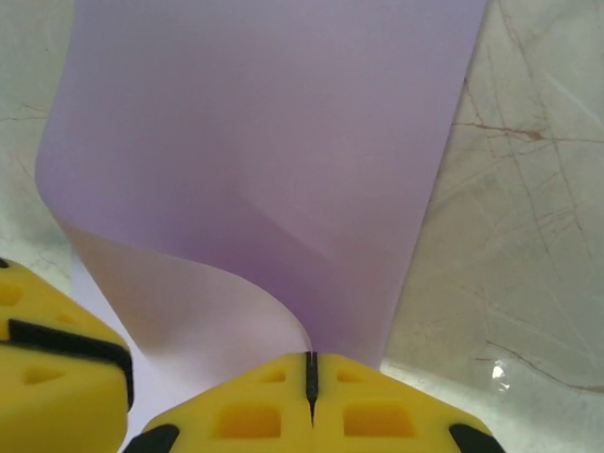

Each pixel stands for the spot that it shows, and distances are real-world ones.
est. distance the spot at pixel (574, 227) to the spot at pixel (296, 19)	2.7 inches
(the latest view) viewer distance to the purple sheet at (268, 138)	3.9 inches
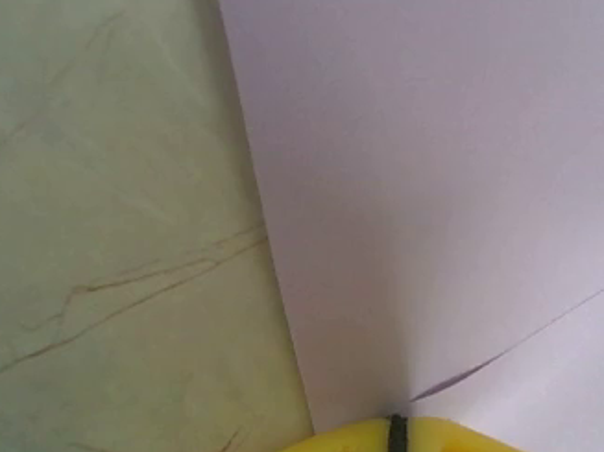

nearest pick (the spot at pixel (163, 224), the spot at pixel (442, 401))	The spot at pixel (163, 224)
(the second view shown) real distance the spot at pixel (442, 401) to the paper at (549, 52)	1.8 inches
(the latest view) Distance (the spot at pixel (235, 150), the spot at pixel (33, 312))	0.9 inches
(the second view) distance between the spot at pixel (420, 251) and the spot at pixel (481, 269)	0.4 inches
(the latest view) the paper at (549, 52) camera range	3.0 inches
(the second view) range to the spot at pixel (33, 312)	2.6 inches
